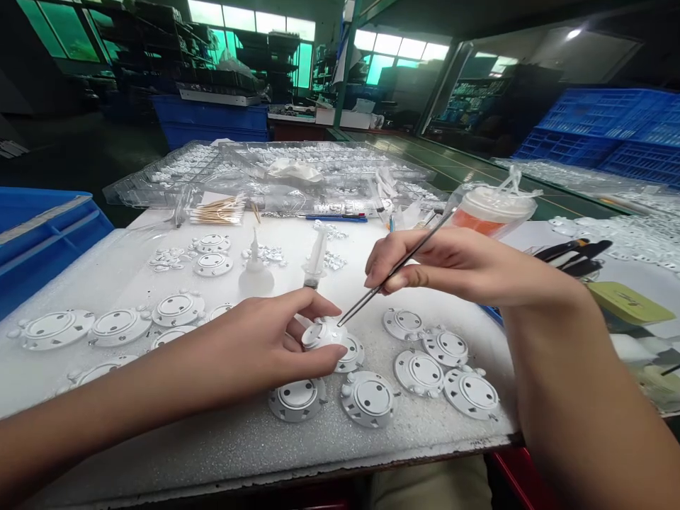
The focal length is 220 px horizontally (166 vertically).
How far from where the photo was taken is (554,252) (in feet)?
0.905

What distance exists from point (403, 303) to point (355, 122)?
177.5 cm

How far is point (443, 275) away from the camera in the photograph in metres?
0.142

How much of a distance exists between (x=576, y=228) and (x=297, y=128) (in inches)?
68.92

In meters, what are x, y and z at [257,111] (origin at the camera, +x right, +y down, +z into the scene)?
(-0.520, -1.196, 1.339)

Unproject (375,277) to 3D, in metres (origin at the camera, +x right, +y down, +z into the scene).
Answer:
(0.022, 0.019, 0.140)

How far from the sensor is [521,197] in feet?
0.949

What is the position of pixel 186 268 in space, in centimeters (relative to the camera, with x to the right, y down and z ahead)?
(-18.2, 2.2, 24.9)

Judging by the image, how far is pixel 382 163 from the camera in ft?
2.118

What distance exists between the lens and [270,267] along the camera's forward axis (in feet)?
0.906

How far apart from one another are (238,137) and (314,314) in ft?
5.805

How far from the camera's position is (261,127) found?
138.1 centimetres

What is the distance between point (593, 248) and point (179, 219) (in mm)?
524

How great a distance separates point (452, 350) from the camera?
8.53 inches

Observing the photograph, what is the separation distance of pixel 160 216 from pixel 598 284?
0.608 metres

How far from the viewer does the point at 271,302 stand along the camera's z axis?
14.2 cm

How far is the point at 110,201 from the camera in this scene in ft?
1.054
